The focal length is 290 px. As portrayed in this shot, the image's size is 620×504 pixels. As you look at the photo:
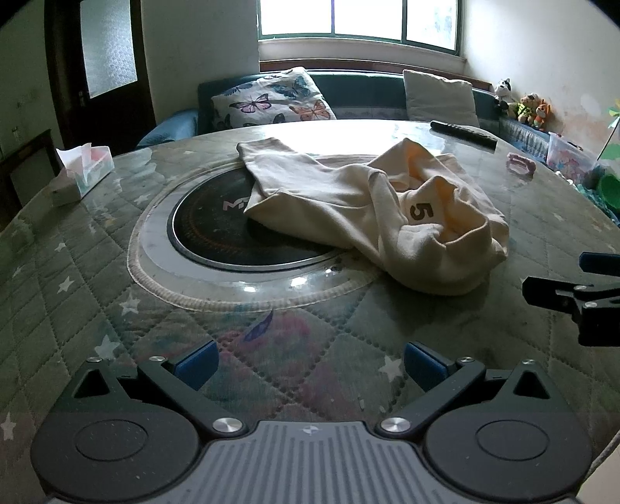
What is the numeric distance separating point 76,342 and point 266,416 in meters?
0.168

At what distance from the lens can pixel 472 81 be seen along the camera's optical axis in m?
1.931

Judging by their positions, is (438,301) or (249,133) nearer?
(438,301)

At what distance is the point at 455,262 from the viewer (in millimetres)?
181

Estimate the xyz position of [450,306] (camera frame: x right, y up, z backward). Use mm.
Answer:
(101, -24, -194)

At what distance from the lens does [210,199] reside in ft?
1.073

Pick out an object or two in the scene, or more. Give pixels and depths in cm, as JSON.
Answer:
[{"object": "table", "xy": [78, 294], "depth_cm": 20.7}]

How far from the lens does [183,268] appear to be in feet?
0.778

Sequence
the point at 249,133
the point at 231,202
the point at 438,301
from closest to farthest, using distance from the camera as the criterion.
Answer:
the point at 438,301 → the point at 231,202 → the point at 249,133

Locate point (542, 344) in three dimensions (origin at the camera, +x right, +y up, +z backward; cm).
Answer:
(17.4, -5.4, -16.2)

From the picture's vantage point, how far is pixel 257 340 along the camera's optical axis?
179 millimetres

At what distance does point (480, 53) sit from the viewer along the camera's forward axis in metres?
1.818

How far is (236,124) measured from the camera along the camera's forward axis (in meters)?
1.347

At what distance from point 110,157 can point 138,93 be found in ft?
5.940

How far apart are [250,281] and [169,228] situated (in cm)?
13.6

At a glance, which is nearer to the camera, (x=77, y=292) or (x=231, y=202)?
(x=77, y=292)

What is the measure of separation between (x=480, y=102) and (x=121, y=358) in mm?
2525

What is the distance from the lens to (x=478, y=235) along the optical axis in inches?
6.92
